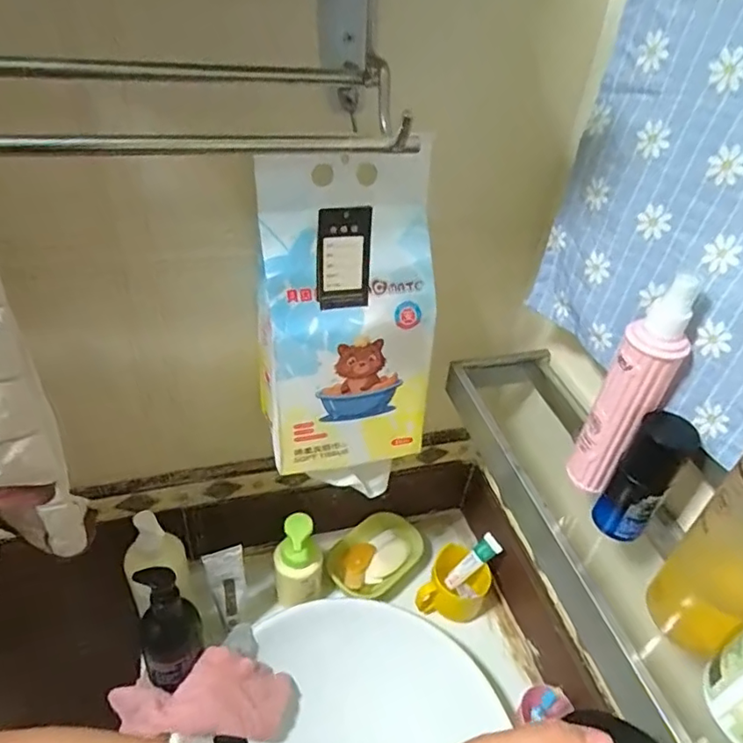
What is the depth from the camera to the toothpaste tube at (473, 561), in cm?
80.9
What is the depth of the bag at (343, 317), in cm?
56.0
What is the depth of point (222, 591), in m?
0.694
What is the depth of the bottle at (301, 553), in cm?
76.0
